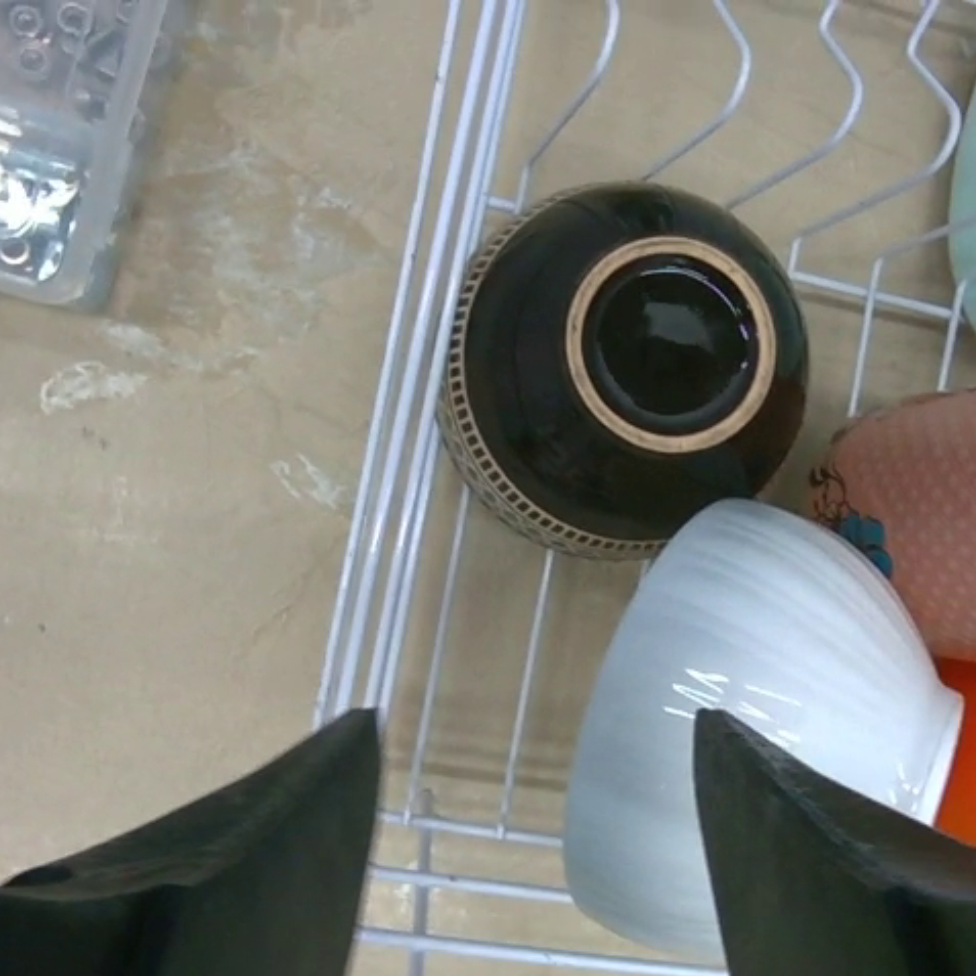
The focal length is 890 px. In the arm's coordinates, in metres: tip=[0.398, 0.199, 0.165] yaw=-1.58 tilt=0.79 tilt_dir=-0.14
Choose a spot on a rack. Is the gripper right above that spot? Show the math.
Rack: pixel (457, 594)
Spot straight below the gripper: (476, 633)
Error right in the image ≈ -0.006 m
Error up in the image ≈ 0.013 m
Image right, in the arm's axes = (cos(yaw), sin(yaw)) = (cos(-1.58), sin(-1.58)) = (-0.009, -1.000)
Image up, in the arm's axes = (-sin(yaw), cos(yaw)) = (1.000, -0.009)
Move = error right × image right + error up × image up = -0.006 × (-0.009, -1.000) + 0.013 × (1.000, -0.009) = (0.013, 0.006) m
Goal = tip + move = (0.398, 0.199) + (0.013, 0.006) = (0.411, 0.205) m
Length of the move = √(0.013² + 0.006²) = 0.014 m
Lined up (within 0.02 m)? 0.014 < 0.02, so yes
